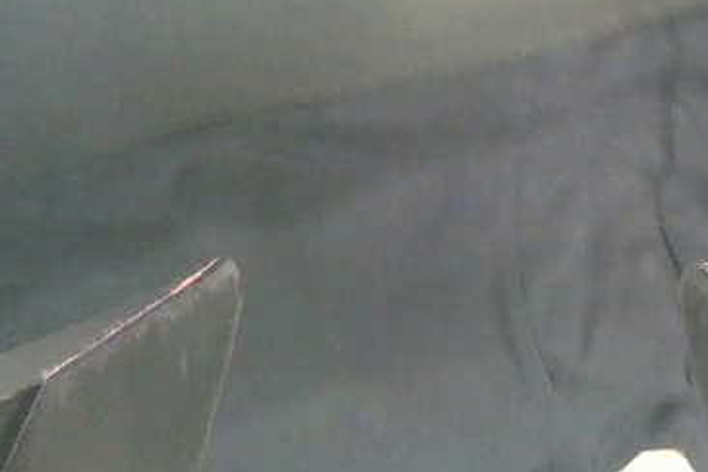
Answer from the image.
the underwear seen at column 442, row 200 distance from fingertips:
1.8 inches.
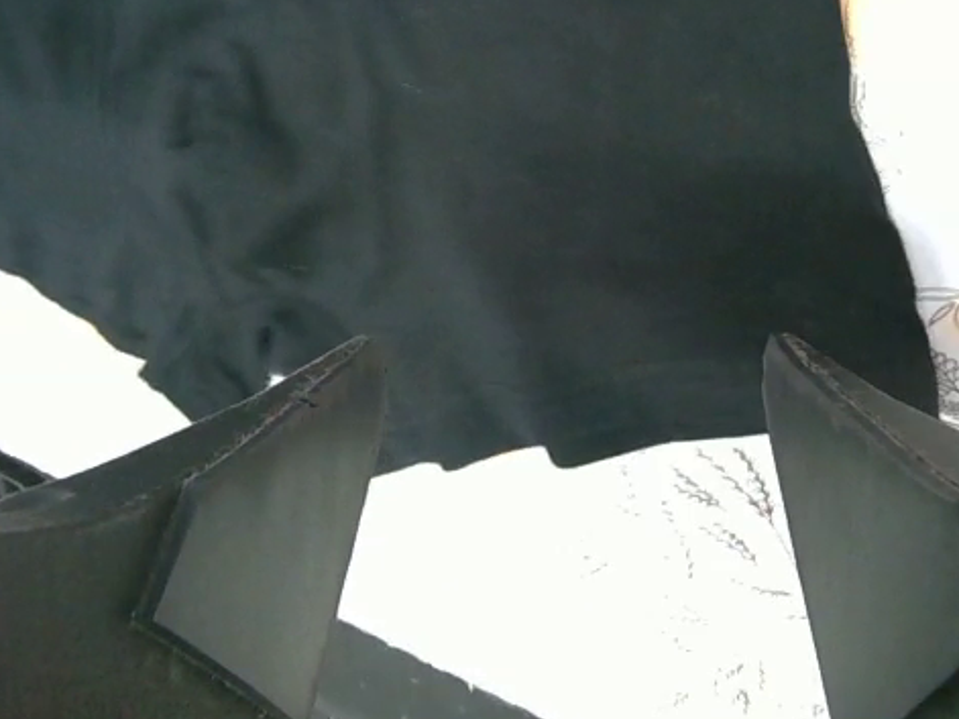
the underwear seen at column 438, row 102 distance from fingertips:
3.4 inches.
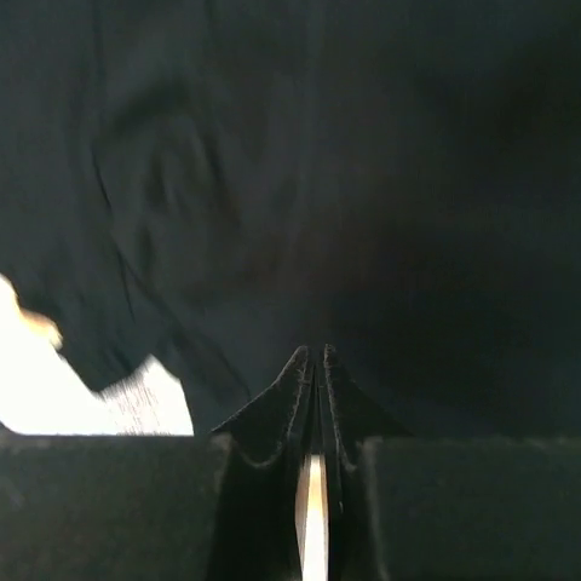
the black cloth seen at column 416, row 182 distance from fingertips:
2.4 inches.
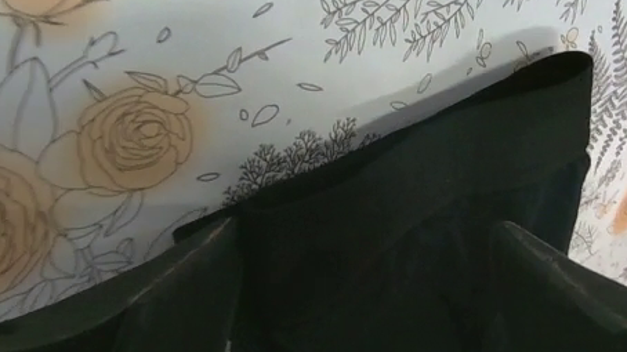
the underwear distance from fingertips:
1.3 inches.
